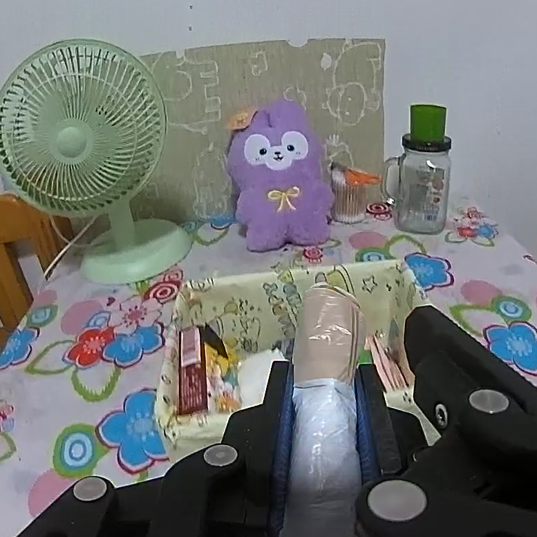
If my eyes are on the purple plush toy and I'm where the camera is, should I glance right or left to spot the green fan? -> Left
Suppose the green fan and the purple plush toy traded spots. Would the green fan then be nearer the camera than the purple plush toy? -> No
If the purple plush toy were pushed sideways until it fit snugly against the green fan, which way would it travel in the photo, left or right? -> Left
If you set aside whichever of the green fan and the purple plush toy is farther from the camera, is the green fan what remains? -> Yes
